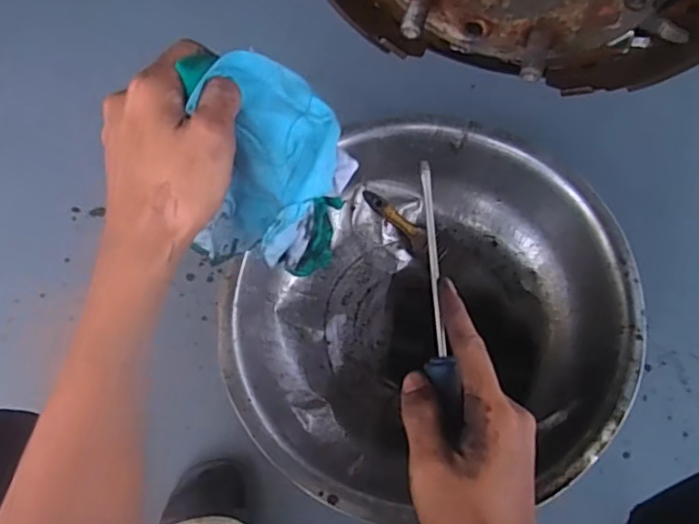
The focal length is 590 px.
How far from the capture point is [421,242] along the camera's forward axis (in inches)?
33.65

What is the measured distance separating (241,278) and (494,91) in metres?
0.560

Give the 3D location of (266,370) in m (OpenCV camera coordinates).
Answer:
(-0.105, 0.138, 0.755)

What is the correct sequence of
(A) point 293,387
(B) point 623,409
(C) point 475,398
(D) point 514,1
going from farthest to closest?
(A) point 293,387
(B) point 623,409
(C) point 475,398
(D) point 514,1

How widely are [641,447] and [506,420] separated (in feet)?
1.821

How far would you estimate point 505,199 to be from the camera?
2.787 feet

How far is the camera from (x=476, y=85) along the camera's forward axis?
39.47 inches

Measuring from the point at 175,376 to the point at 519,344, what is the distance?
0.491 metres

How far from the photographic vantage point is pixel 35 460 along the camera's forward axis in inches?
11.29

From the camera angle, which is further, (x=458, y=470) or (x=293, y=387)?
(x=293, y=387)

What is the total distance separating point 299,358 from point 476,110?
53.1cm

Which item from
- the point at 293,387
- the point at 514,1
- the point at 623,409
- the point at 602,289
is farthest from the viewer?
the point at 293,387

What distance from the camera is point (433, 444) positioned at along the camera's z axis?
0.326 m

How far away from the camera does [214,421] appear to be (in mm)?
824

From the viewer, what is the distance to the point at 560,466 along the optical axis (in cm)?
64.6

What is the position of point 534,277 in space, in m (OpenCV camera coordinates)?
(0.269, 0.023, 0.850)

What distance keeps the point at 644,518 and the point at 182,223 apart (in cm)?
35.1

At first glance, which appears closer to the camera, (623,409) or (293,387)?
(623,409)

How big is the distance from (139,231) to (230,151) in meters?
0.062

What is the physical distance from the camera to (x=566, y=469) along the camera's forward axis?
64.0 centimetres

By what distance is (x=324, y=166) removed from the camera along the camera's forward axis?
0.348 m

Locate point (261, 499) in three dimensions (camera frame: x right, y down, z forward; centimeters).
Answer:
(-11.5, 31.3, 78.0)
